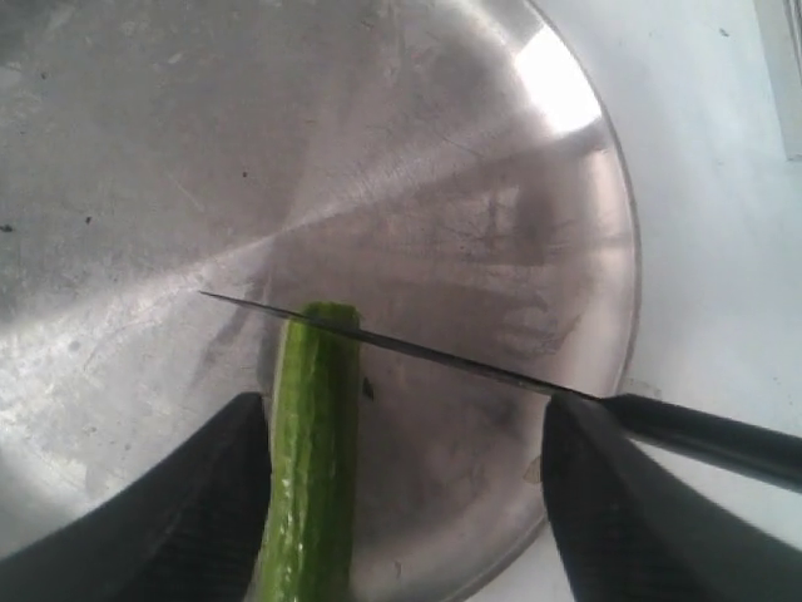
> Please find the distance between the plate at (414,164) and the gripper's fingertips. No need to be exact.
roughly 121 millimetres
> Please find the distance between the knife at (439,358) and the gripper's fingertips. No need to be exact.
roughly 88 millimetres
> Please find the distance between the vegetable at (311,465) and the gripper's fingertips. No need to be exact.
roughly 57 millimetres
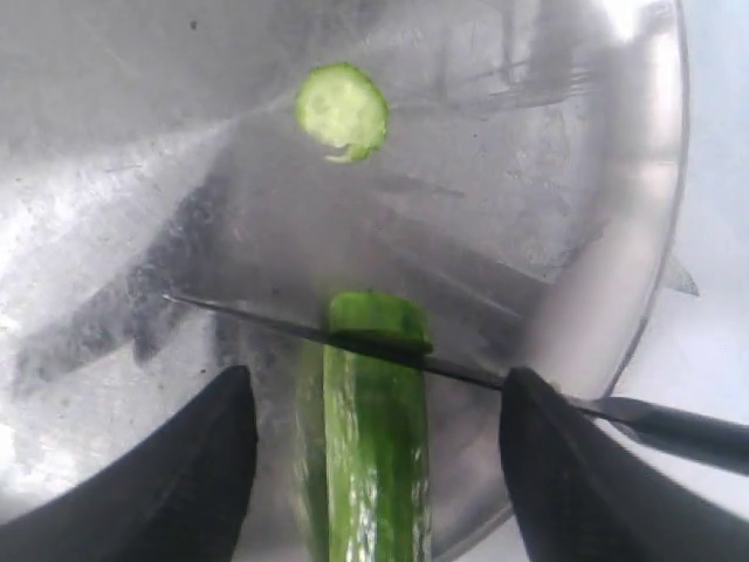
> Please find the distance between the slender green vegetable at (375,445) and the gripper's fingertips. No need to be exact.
roughly 8 millimetres
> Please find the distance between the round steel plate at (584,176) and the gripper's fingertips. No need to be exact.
roughly 104 millimetres
